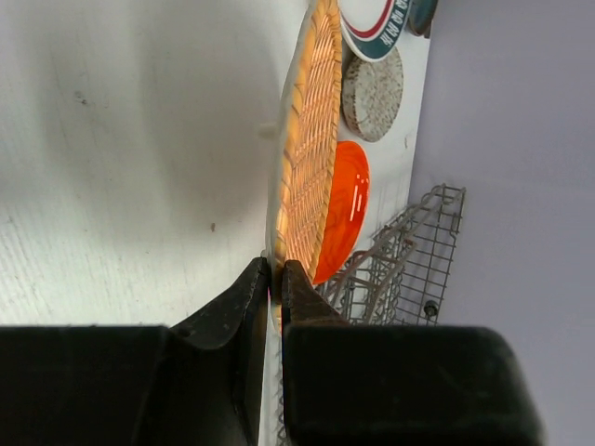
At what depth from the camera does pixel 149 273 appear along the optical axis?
0.738 ft

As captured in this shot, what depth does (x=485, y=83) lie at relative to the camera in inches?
21.91

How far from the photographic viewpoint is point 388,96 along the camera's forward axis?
46.5cm

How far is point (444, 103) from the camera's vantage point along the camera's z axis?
600mm

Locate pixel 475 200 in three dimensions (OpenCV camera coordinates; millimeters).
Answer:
(321, -45, 629)

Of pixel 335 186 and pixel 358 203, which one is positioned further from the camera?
pixel 358 203

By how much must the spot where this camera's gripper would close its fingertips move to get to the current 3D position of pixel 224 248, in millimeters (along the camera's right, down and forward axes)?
(-45, 0, 130)

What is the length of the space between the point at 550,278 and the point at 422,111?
0.354 metres

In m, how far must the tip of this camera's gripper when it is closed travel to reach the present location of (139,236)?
0.105

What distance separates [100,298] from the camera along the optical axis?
0.662 feet

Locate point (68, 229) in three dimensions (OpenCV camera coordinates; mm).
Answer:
(-109, 1, 177)

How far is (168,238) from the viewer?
0.760ft

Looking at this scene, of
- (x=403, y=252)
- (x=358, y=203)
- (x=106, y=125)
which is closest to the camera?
(x=106, y=125)

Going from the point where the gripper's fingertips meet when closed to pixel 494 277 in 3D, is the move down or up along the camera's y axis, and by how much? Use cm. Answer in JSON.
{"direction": "down", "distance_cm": 7.6}

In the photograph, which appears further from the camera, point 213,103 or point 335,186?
point 335,186

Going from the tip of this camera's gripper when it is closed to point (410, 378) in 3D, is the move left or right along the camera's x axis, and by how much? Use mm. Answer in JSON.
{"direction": "right", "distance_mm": 16}

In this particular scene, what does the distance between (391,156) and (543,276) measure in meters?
0.339

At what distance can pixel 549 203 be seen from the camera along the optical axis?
56.7 cm

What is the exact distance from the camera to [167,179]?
0.722ft

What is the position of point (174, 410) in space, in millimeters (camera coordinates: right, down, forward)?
(-13, 21, 41)

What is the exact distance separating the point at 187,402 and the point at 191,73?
0.683 ft

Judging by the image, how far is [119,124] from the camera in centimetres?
18.6

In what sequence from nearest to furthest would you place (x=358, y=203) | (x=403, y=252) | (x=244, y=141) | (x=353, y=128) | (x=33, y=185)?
1. (x=33, y=185)
2. (x=244, y=141)
3. (x=353, y=128)
4. (x=358, y=203)
5. (x=403, y=252)

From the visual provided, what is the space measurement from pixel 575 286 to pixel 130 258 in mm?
676

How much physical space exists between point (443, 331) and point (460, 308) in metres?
0.772

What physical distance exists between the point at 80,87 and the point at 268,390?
155mm

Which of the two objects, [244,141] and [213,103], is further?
[244,141]
